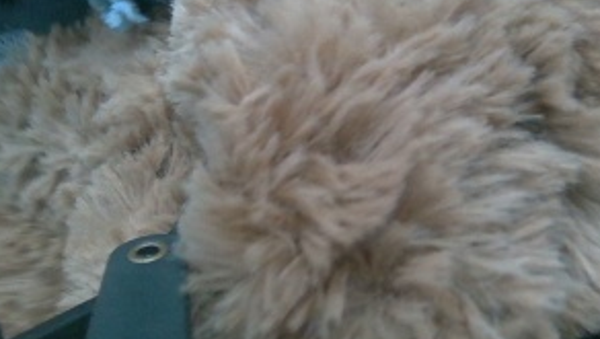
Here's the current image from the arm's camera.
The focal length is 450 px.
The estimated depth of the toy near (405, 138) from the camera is 6.4 centimeters.
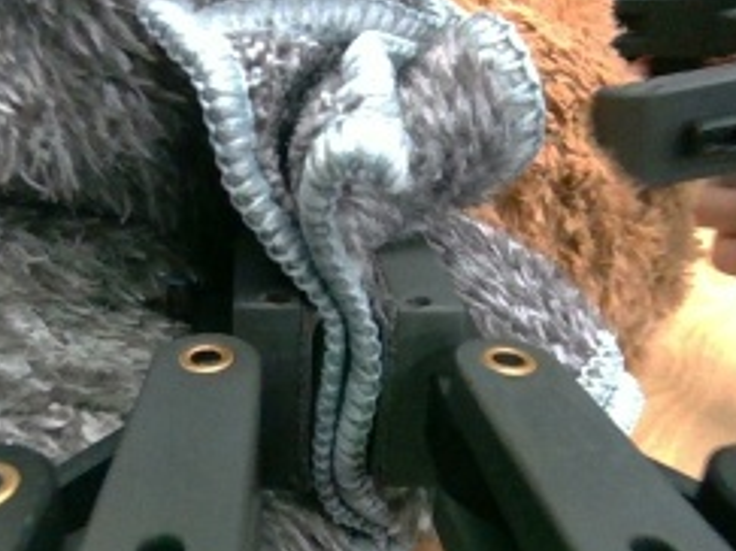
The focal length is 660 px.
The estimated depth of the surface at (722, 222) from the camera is 23.7 centimeters.
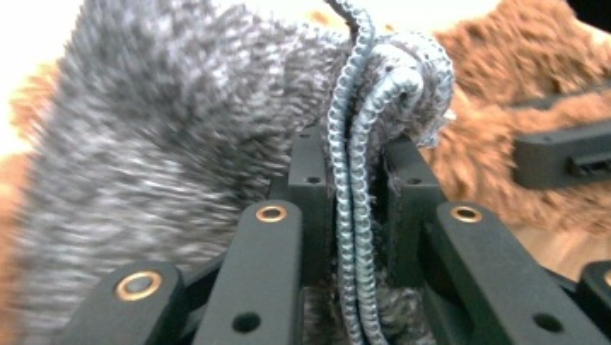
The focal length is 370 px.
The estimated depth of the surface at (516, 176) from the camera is 15.1 centimeters.
